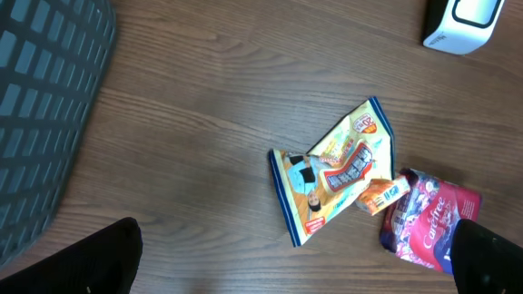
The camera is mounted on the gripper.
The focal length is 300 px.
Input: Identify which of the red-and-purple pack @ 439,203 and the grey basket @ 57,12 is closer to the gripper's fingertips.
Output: grey basket
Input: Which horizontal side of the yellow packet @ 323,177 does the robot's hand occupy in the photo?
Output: left
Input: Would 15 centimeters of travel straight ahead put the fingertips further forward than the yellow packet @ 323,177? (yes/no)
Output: No
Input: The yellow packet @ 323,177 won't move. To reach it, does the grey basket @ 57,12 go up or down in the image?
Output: down
